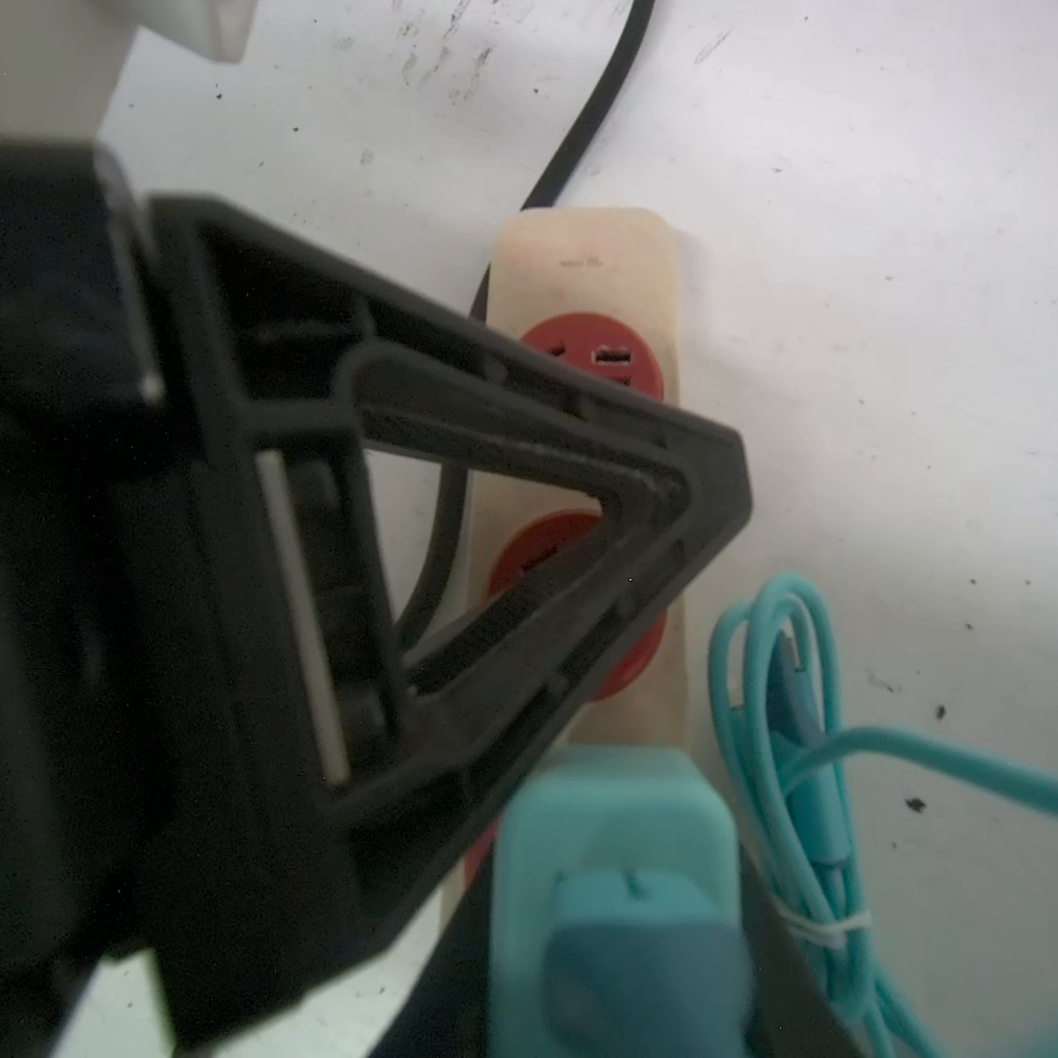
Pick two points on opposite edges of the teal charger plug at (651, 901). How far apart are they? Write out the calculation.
True size ≈ 2.8 cm
Edge pixels: (493, 901), (739, 901)
Apparent size = 739 - 493 = 246 px
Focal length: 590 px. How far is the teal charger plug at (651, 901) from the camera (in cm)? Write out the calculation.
Distance from the camera = focal length × true size / apparent size = 590 × 2.8 / 246 = 6.7 cm
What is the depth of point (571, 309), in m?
0.147
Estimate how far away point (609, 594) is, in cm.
8.7
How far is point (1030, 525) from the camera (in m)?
0.150
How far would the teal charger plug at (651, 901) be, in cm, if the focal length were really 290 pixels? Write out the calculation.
Distance from the camera = focal length × true size / apparent size = 290 × 2.8 / 246 = 3.3 cm
